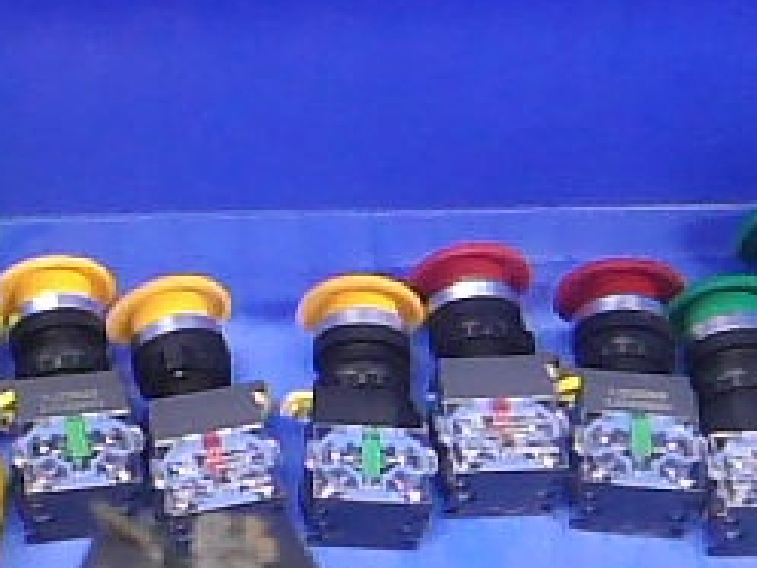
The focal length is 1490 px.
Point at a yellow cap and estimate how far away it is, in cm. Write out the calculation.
Pixel: (165, 299)
Endpoints: (108, 319), (226, 291)
Size in pixels = sqrt((226 - 108)^2 + (319 - 291)^2) = 121 px
True size: about 3.6 cm
Distance from the camera = focal length * true size / size in pixels = 1490 * 3.6 / 121 = 44.3 cm
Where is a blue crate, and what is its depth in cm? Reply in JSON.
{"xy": [266, 41], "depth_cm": 44.3}
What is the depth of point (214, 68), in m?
0.450
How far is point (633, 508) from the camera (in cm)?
42.1
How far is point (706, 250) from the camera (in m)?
0.497
